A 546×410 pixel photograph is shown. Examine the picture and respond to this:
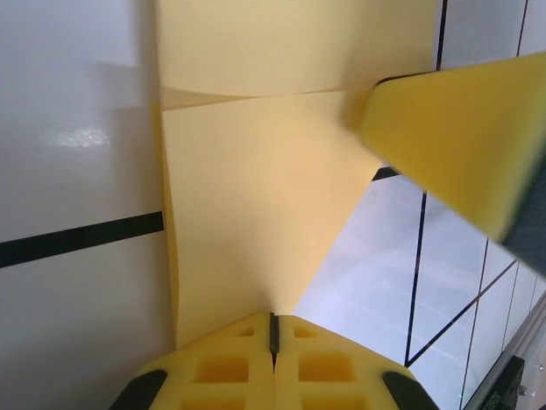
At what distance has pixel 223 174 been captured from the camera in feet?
0.249

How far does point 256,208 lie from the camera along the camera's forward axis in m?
0.084

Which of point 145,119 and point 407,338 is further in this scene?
point 407,338

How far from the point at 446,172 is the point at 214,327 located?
0.062 metres

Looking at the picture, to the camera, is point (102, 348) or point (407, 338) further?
point (407, 338)

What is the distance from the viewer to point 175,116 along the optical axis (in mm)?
66

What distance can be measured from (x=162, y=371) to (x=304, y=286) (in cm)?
5.1

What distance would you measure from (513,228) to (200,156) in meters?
0.062

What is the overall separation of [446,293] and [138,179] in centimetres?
18.3

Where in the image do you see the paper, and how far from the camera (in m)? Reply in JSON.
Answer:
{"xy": [253, 195], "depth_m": 0.083}

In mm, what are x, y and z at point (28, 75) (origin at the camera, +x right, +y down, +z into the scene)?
(-37, -19, 51)

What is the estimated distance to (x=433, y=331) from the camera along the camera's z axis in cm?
18.9

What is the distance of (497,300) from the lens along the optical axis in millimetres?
275

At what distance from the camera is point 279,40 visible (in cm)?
8.0

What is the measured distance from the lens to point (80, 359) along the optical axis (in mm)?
64

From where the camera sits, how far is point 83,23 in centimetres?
5.5

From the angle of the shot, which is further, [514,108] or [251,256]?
[251,256]

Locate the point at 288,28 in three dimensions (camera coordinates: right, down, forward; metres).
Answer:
(0.004, -0.041, 0.081)
